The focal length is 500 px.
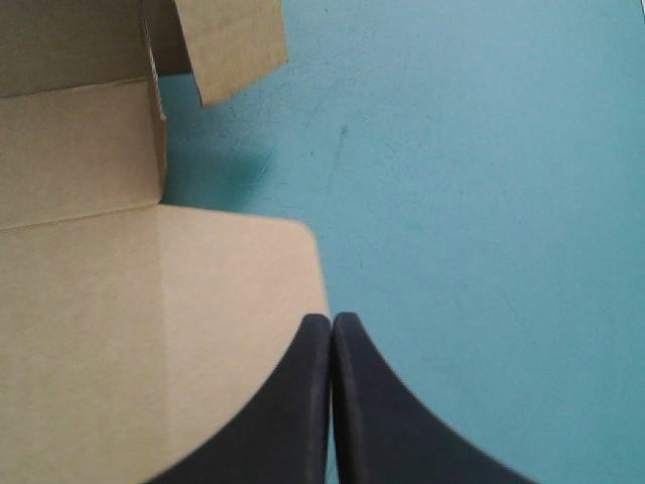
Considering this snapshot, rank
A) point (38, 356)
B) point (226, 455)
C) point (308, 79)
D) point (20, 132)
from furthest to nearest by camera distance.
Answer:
point (308, 79), point (20, 132), point (38, 356), point (226, 455)

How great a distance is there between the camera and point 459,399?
337 millimetres

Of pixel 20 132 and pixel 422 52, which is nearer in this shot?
pixel 20 132

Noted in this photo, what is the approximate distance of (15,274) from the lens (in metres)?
0.33

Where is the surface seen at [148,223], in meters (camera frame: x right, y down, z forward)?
(-0.123, 0.003, 0.355)

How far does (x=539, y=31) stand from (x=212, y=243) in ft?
1.36

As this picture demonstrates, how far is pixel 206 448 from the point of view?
2.66 inches

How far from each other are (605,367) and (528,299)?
69 millimetres

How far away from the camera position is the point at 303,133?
1.373ft

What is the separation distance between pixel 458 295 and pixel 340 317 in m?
0.28

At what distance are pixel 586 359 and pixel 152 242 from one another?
0.32 metres

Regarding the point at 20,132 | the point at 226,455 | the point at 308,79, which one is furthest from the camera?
the point at 308,79

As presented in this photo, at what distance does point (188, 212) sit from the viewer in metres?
0.36

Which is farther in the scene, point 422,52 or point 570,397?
point 422,52

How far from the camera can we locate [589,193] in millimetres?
438

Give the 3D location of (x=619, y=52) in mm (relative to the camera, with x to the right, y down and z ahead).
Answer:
(318, -177, 536)

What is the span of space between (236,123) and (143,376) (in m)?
0.21

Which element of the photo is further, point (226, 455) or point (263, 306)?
point (263, 306)

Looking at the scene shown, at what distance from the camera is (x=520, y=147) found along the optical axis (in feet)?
1.48

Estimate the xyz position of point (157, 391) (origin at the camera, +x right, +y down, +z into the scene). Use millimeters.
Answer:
(-99, 105, 304)

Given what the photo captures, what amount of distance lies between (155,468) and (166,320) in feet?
0.28

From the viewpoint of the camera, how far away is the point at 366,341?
0.336 feet

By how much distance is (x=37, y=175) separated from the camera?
0.36 m
